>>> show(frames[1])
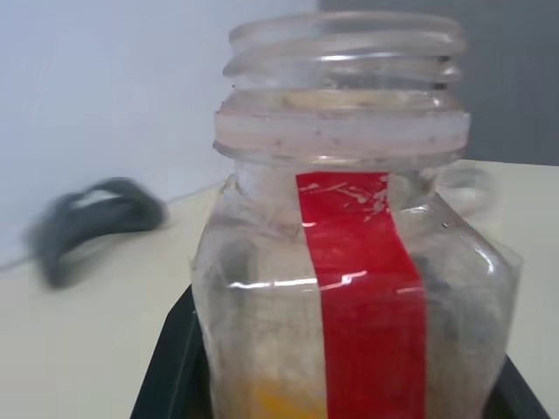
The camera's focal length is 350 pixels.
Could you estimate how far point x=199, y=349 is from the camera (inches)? roughly 2.8 inches
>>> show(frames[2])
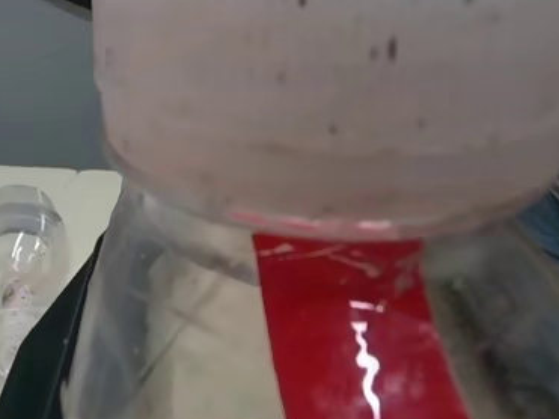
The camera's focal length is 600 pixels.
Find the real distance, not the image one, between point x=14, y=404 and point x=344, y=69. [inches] roughly 2.0 inches
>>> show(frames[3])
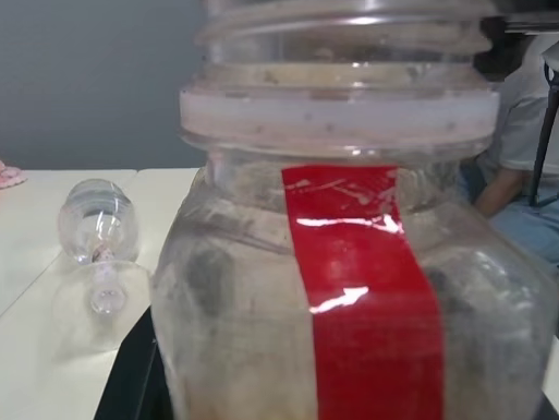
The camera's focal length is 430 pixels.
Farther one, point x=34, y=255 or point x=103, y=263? point x=34, y=255
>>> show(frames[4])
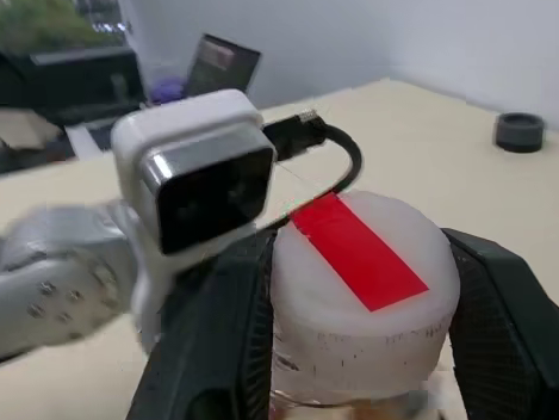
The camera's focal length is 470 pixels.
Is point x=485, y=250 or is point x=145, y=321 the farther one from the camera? point x=145, y=321
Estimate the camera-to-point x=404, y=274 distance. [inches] roughly 3.2 inches
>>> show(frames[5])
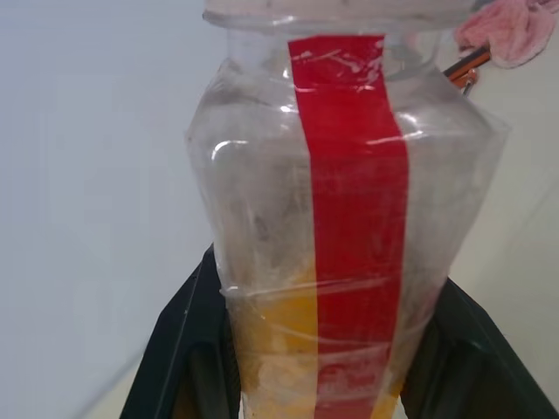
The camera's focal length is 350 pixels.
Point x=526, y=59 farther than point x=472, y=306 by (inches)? roughly 18.2 inches
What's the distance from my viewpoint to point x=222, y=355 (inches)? roughly 2.4 inches
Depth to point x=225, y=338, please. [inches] roughly 2.4 inches
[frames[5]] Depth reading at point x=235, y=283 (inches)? roughly 2.5 inches
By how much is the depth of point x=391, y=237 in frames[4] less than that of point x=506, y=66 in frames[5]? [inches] 18.1 inches
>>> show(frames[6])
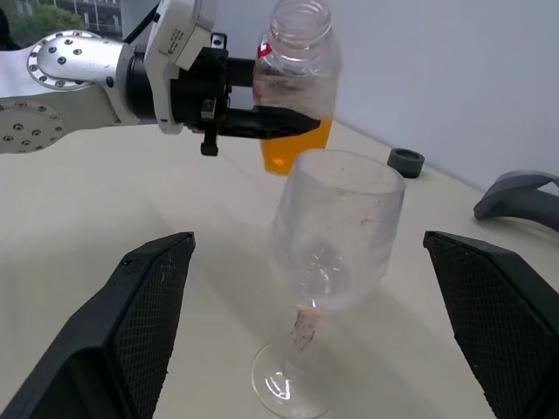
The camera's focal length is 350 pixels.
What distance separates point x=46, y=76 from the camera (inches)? roughly 9.5 inches
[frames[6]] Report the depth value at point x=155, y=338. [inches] roughly 2.9 inches
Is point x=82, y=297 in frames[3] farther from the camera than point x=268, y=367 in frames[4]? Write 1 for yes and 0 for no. 1
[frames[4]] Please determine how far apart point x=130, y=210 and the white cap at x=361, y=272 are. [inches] roughly 4.5 inches
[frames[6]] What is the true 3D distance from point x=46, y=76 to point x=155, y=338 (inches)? roughly 9.8 inches
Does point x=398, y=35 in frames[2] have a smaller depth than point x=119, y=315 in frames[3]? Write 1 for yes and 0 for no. 1
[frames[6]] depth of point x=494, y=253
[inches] roughly 3.0 inches
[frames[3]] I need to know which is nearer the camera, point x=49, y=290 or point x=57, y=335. point x=57, y=335
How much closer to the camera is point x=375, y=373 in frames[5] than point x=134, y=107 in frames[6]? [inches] 7.9 inches
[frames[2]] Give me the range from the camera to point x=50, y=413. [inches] roughly 2.5 inches
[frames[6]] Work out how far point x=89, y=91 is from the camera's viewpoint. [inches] roughly 9.7 inches
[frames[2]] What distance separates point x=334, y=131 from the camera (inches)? roughly 2.4 inches
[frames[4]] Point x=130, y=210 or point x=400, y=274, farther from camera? point x=130, y=210
